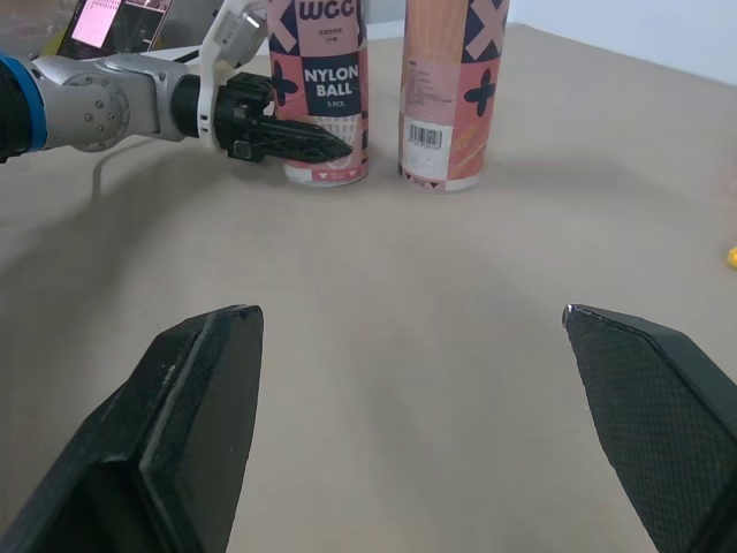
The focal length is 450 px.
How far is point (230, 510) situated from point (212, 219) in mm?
296

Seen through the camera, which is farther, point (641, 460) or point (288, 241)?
point (288, 241)

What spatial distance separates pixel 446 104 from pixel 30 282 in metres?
0.29

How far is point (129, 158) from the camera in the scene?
0.41 metres

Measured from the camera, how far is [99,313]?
0.26 meters

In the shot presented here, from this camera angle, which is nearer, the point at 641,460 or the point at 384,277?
the point at 641,460

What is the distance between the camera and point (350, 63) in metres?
0.31

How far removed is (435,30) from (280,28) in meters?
0.10

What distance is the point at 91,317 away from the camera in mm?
258

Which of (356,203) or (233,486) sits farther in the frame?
(356,203)

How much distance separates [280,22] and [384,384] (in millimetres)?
237

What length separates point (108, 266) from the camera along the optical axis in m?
0.30

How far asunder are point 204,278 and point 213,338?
229 millimetres

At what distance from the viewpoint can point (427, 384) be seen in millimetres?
215

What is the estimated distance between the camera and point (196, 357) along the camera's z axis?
6.7 cm

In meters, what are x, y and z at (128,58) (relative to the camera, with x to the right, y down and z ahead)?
(-0.189, -0.171, 0.347)

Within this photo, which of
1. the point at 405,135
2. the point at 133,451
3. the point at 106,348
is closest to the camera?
the point at 133,451

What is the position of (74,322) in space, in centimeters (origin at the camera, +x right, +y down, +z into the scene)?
(-17.0, 2.6, 25.5)

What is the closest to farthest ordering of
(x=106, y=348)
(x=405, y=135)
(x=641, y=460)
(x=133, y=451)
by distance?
(x=133, y=451), (x=641, y=460), (x=106, y=348), (x=405, y=135)

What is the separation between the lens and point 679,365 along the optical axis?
0.07 meters

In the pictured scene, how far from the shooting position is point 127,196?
363mm

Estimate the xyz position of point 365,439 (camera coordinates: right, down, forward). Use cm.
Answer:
(-0.2, 7.0, 19.3)

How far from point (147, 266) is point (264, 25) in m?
0.19
